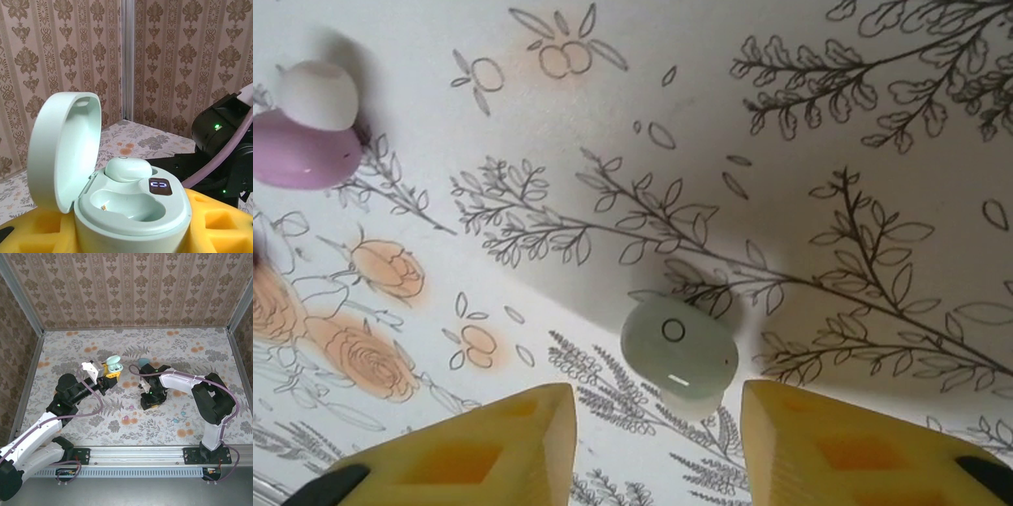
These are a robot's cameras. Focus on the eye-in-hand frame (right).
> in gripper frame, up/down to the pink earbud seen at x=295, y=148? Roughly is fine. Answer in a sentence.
In the end effector frame, the vertical misalignment between the approach axis and the pink earbud seen at x=295, y=148 is 4 cm up.
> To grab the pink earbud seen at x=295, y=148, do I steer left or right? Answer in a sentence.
To center on the pink earbud seen at x=295, y=148, the arm must translate left.
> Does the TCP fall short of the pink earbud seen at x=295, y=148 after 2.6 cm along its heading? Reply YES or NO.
NO
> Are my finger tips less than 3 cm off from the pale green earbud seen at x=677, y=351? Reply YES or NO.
YES
